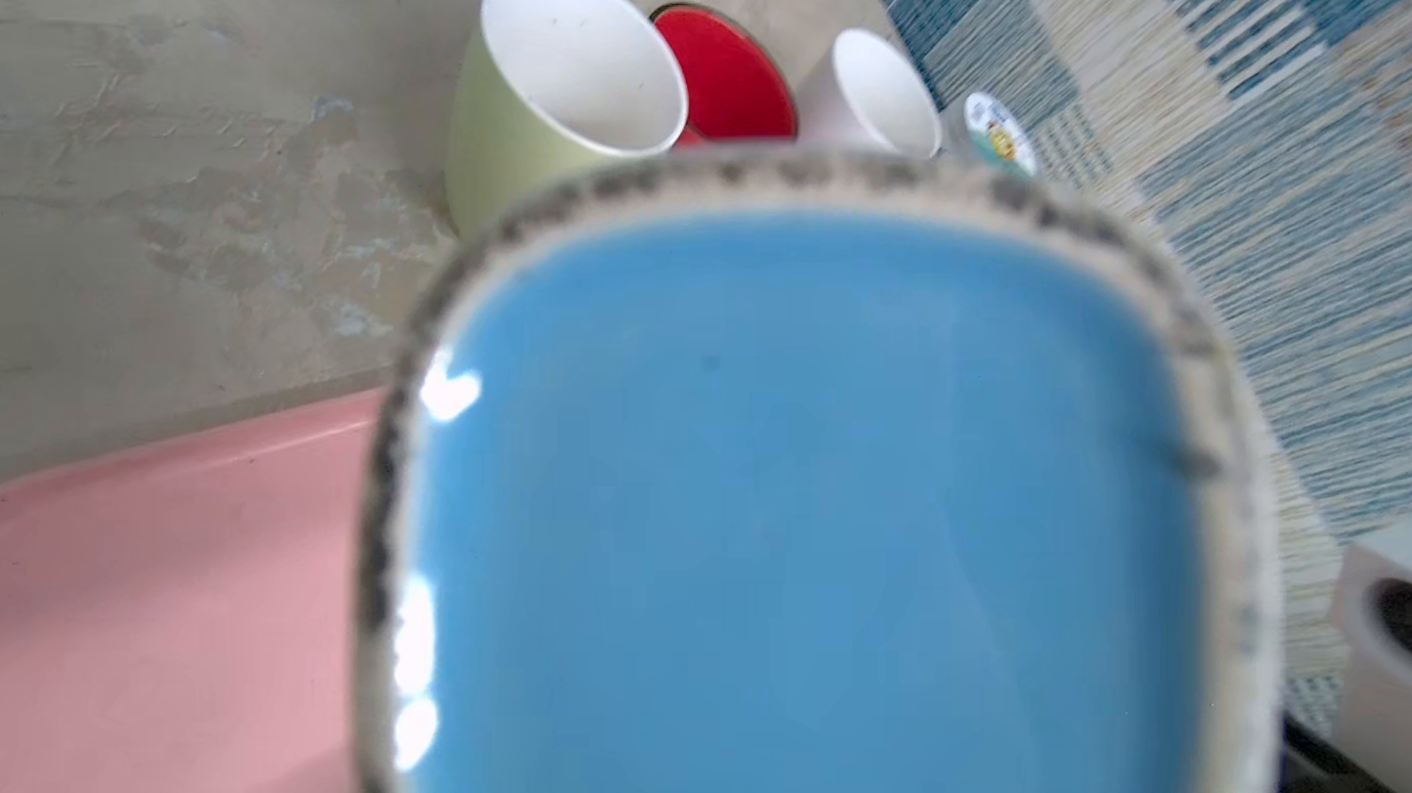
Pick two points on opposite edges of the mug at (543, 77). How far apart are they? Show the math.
Actual span ~ 9.1 cm
Edges: (452, 115), (656, 31)
Span in the image = sqrt((656 - 452)**2 + (115 - 31)**2) = 221 px
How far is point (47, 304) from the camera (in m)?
0.228
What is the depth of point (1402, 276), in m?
0.485
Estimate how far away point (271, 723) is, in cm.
22.0
